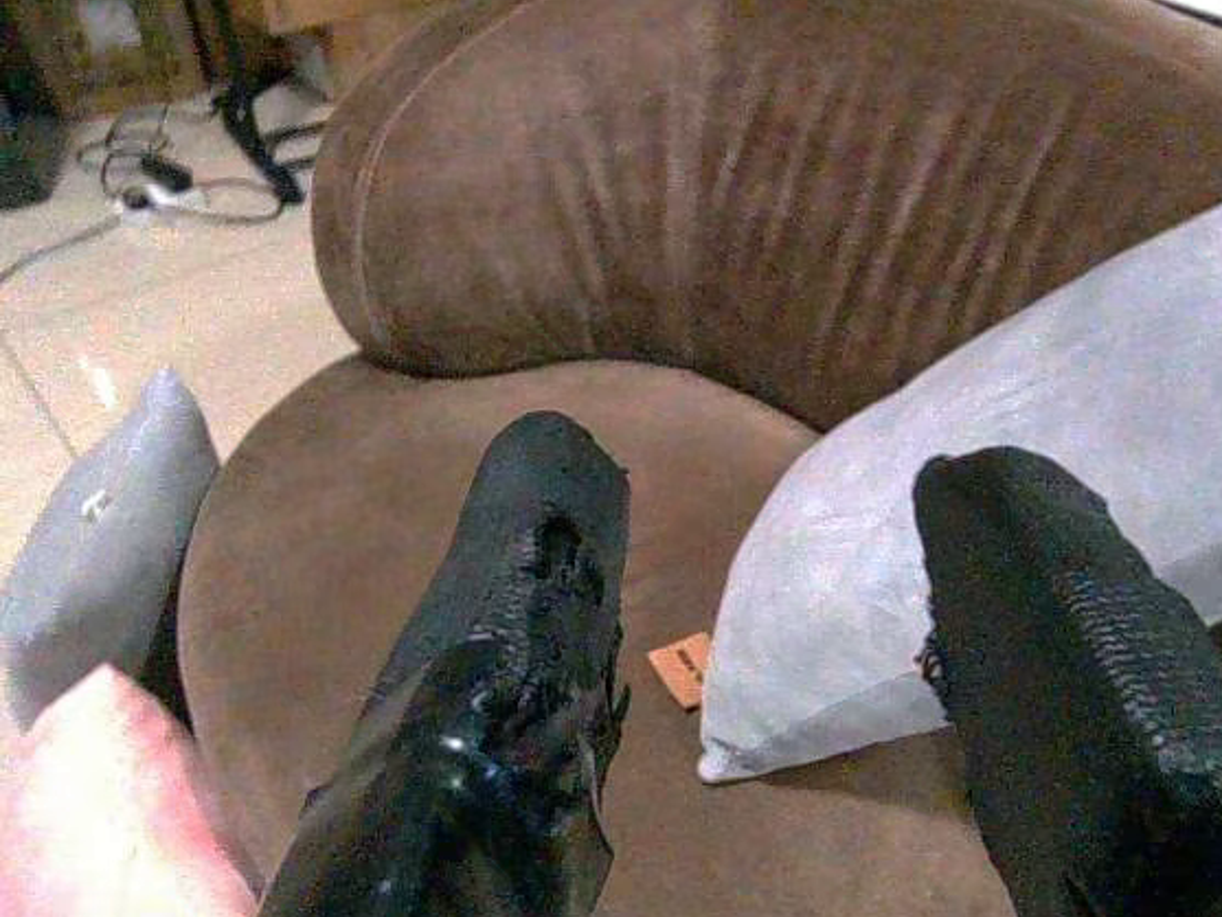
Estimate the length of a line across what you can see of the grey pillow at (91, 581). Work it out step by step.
Actual span: about 28.9 cm
Endpoints: (45, 705), (172, 370)
Apparent span = sqrt((172 - 45)^2 + (705 - 370)^2) = 358 px
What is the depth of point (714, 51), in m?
0.73
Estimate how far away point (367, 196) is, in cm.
69.6
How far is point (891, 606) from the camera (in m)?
0.43
